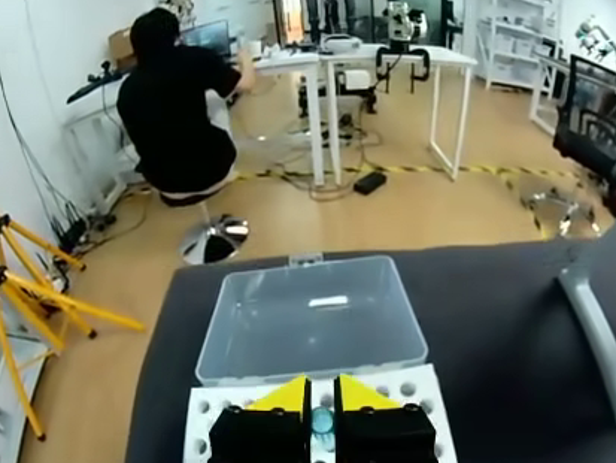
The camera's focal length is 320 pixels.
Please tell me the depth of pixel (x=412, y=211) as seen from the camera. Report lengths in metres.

The camera is 1.58 m from pixel (x=412, y=211).

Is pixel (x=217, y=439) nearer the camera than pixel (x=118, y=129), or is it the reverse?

It's pixel (x=217, y=439).

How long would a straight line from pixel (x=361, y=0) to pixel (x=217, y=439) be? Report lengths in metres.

It comes to 5.71 m.

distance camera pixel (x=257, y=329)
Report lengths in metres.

The camera is 0.24 m from pixel (x=257, y=329).

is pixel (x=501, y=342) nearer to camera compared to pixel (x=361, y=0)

yes

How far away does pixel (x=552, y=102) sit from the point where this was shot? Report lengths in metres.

Somewhere near 3.15 m.

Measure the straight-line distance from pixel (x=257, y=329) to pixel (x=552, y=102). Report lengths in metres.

Just about 4.86 m.

